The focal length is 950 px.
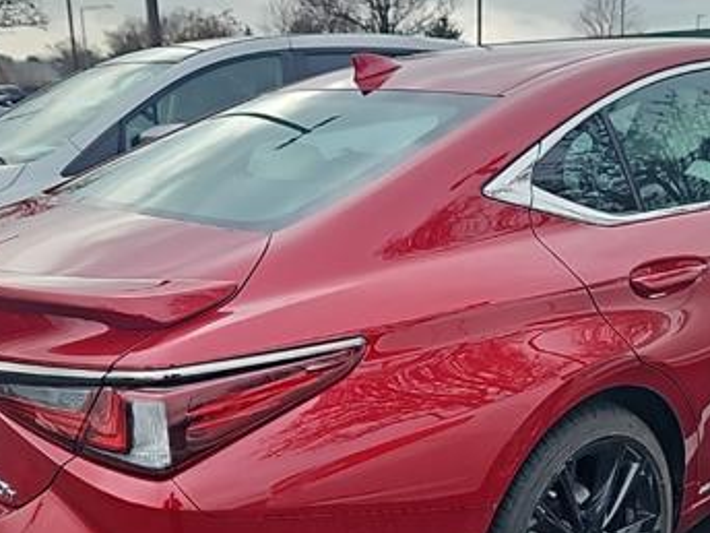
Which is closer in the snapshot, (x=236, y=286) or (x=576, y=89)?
(x=236, y=286)

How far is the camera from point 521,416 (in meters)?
1.99

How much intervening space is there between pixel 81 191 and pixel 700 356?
1.80m

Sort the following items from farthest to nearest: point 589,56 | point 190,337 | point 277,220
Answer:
1. point 589,56
2. point 277,220
3. point 190,337

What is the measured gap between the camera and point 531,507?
2.06 metres

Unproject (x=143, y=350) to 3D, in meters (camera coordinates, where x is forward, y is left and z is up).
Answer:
(1.71, 0.37, -0.15)

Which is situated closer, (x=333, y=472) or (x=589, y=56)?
(x=333, y=472)

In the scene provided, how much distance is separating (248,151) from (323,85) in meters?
0.53

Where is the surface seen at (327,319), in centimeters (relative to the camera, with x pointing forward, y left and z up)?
(182, 5, -10)

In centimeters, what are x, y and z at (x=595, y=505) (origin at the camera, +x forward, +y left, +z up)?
(229, -60, -59)

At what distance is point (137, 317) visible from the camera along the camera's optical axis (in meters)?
1.74

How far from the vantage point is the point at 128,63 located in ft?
18.9

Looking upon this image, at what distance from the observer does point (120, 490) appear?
1671mm

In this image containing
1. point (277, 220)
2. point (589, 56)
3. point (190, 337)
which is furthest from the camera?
point (589, 56)

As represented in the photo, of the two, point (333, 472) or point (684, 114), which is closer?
point (333, 472)

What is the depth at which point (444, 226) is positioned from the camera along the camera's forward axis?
2100mm

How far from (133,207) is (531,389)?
1125mm

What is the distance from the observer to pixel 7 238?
2371 millimetres

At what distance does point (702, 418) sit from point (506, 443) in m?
0.84

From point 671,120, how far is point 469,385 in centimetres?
119

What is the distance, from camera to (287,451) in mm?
1717

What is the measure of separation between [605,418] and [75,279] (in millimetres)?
1237

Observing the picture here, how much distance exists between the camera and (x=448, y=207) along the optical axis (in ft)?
6.99
